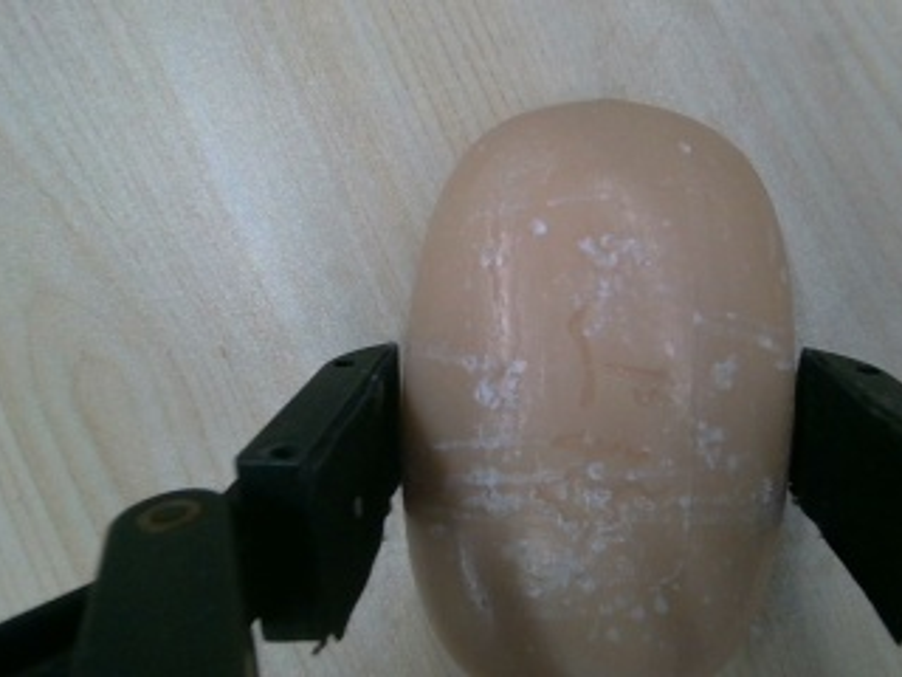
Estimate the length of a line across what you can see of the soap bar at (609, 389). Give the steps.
True size: about 5.0 cm
Edge pixels: (404, 389), (790, 389)
Apparent size = 790 - 404 = 386 px
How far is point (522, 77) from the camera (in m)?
0.107
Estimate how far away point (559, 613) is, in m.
0.073
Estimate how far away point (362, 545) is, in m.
0.076
